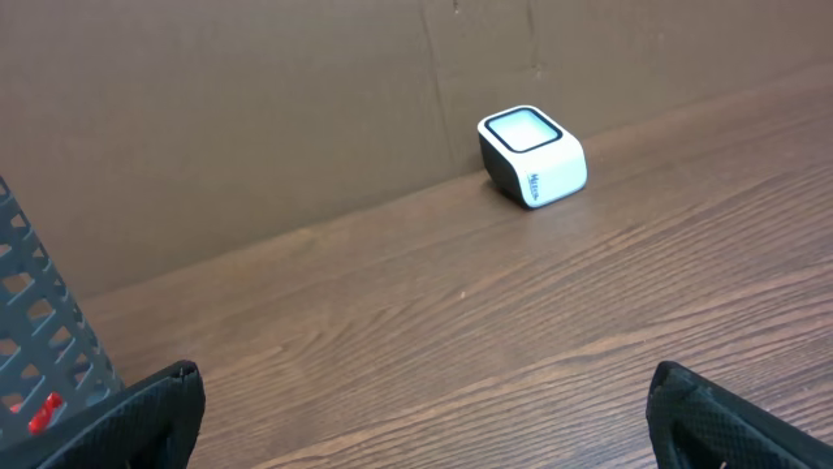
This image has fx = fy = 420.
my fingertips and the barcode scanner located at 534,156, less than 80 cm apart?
yep

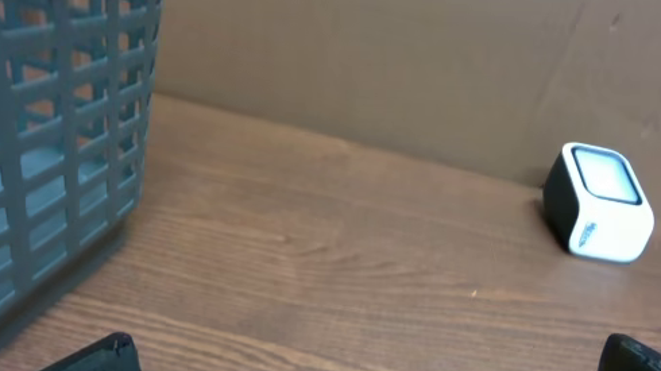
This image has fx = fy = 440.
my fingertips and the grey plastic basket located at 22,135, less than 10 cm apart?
nope

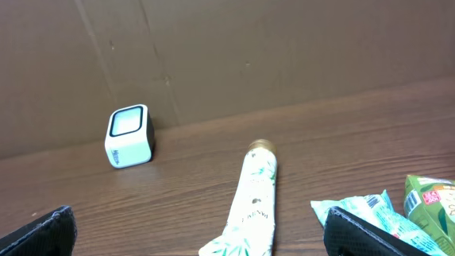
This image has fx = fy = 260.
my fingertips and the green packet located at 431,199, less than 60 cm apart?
yep

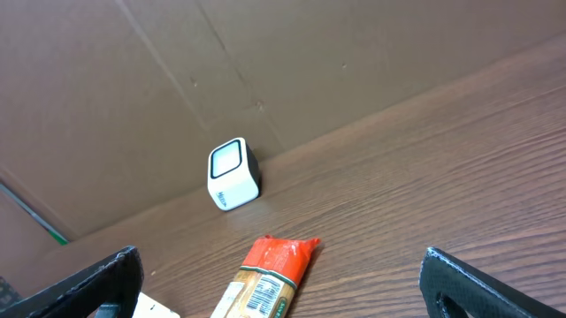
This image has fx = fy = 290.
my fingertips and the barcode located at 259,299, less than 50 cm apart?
yep

